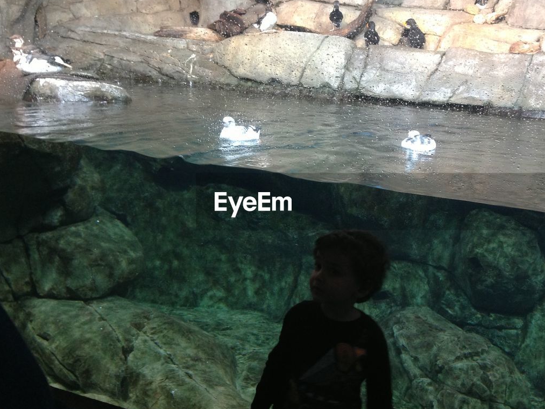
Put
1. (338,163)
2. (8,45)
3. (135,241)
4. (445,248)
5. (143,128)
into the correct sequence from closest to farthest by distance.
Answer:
(445,248) → (135,241) → (338,163) → (143,128) → (8,45)

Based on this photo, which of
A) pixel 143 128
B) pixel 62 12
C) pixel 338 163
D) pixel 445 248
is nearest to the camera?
pixel 445 248

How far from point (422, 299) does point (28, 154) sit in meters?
2.52

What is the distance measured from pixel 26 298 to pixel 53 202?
1.95ft

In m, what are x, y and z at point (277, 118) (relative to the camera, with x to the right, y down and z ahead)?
(0.07, -1.07, 6.56)

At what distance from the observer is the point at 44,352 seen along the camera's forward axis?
120 inches

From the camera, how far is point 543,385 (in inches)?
98.4

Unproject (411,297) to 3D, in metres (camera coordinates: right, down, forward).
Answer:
(0.67, 0.45, 2.52)

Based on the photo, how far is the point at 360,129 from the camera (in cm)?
612

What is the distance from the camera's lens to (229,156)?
3.89 m

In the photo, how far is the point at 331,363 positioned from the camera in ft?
5.51

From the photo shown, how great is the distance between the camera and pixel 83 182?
3.31 m

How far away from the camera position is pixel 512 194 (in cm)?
323

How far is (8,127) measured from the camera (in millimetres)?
4641

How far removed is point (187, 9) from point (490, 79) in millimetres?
8299

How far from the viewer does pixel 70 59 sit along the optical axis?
994cm

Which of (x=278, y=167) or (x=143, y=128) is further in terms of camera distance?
(x=143, y=128)

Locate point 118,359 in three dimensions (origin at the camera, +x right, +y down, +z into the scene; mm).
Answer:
(-833, 836, 2901)

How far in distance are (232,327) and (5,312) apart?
6.64 feet

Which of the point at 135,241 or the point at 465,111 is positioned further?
the point at 465,111

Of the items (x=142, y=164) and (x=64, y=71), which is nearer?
(x=142, y=164)

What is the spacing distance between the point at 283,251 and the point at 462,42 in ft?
34.5

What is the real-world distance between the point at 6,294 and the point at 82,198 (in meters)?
0.72
